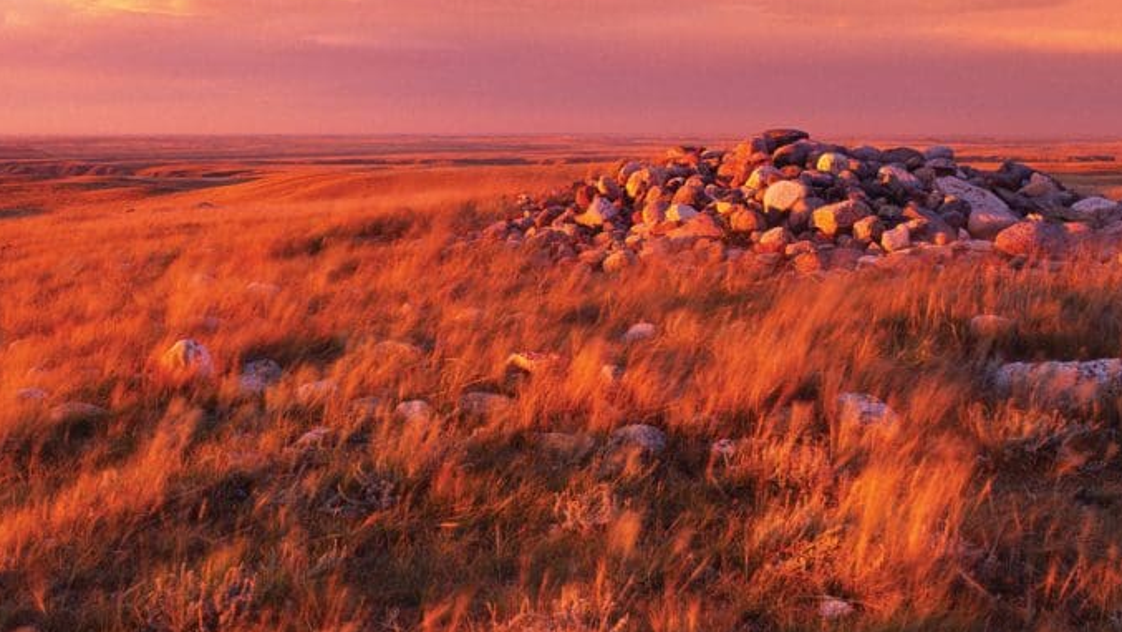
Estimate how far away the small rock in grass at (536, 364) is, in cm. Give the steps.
Endpoints: (506, 362), (559, 364)
Actual span ~ 37.0 cm
Span in pixels = sqrt((559 - 506)**2 + (364 - 362)**2) = 53 px
Focal length ~ 870 px
Depth = focal length * actual span / span in pixels = 870 * 37.0 / 53 = 607.4 cm
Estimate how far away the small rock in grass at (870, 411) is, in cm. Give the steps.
Endpoints: (839, 414), (895, 414)
Actual span ~ 31.3 cm
Span in pixels = 895 - 839 = 56 px
Depth = focal length * actual span / span in pixels = 870 * 31.3 / 56 = 486.3 cm
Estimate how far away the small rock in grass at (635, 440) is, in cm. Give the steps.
Endpoints: (611, 433), (666, 443)
Actual span ~ 31.5 cm
Span in pixels = sqrt((666 - 611)**2 + (443 - 433)**2) = 56 px
Depth = focal length * actual span / span in pixels = 870 * 31.5 / 56 = 489.4 cm
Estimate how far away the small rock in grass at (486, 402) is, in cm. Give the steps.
Endpoints: (461, 401), (511, 407)
Actual span ~ 33.0 cm
Span in pixels = sqrt((511 - 461)**2 + (407 - 401)**2) = 50 px
Depth = focal length * actual span / span in pixels = 870 * 33.0 / 50 = 574.2 cm
